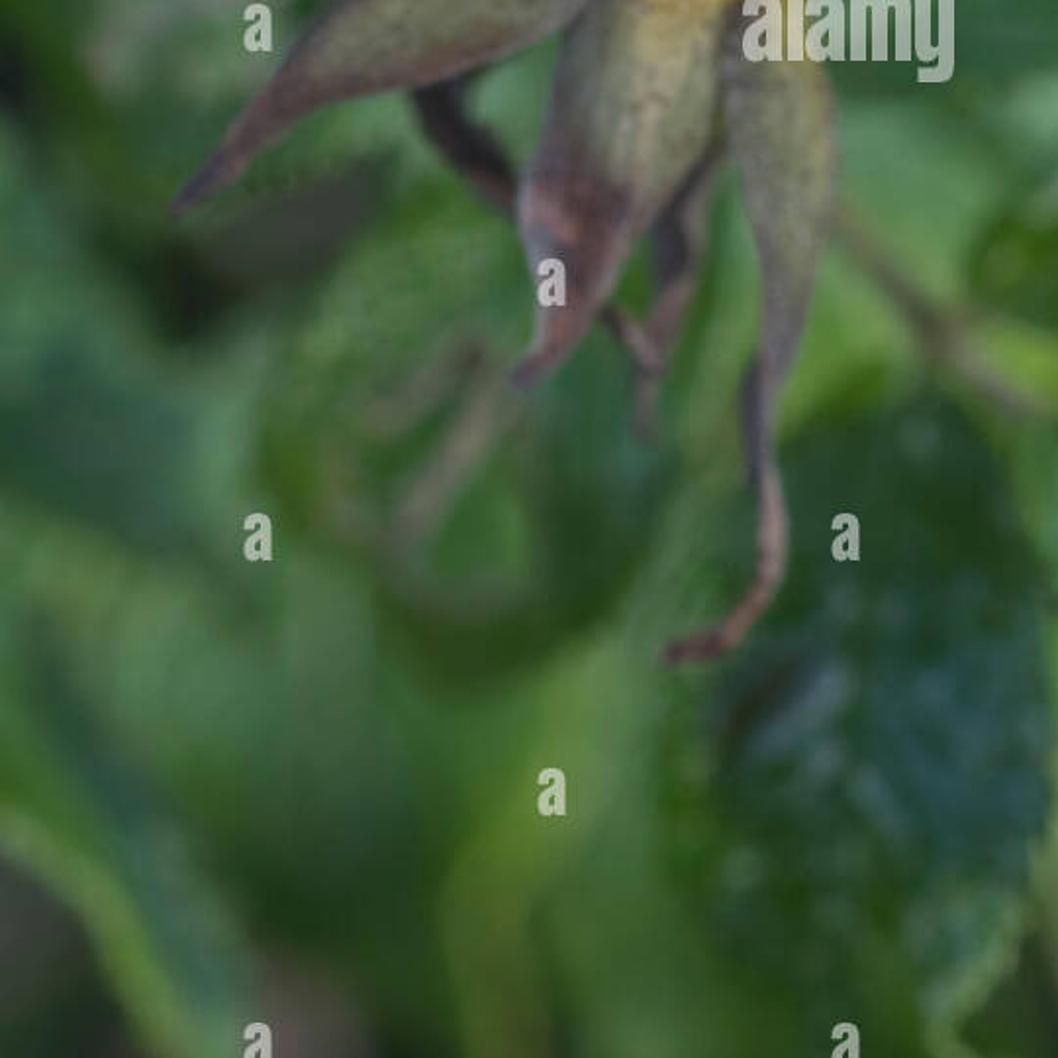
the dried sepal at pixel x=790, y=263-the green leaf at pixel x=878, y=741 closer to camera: the dried sepal
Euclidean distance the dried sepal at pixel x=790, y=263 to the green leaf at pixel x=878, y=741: 2.6 cm
